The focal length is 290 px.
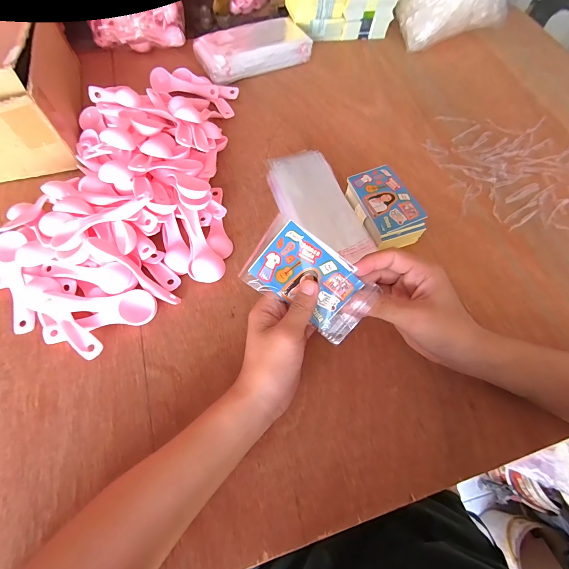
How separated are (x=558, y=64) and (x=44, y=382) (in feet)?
3.318

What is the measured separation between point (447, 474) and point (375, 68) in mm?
657

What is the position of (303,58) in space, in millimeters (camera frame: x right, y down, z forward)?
(35, -418, 543)

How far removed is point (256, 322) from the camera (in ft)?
0.837

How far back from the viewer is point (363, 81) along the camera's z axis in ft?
1.763

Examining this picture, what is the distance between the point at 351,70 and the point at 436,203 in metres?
0.336

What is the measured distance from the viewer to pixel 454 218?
0.408m

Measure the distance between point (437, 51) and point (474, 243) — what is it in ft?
1.563

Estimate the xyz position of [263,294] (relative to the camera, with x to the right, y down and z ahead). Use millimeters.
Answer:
(-19, 9, 268)

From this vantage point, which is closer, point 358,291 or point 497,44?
point 358,291

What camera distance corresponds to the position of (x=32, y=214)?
347 millimetres

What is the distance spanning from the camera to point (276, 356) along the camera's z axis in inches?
9.20

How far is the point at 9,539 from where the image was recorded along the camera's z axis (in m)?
0.235

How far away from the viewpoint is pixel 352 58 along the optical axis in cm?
57.7

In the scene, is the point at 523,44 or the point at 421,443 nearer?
the point at 421,443

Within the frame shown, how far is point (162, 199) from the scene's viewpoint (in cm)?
34.0

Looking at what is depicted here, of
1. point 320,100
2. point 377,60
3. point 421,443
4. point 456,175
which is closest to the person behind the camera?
point 421,443

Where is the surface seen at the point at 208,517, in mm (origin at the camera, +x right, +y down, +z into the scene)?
(-65, 200, 248)

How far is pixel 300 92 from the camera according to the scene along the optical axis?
0.513 m

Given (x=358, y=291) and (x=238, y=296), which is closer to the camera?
(x=358, y=291)

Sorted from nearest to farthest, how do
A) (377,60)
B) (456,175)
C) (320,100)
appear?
(456,175) < (320,100) < (377,60)

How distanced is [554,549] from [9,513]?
1378 mm

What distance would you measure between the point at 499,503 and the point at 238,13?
1.767 m
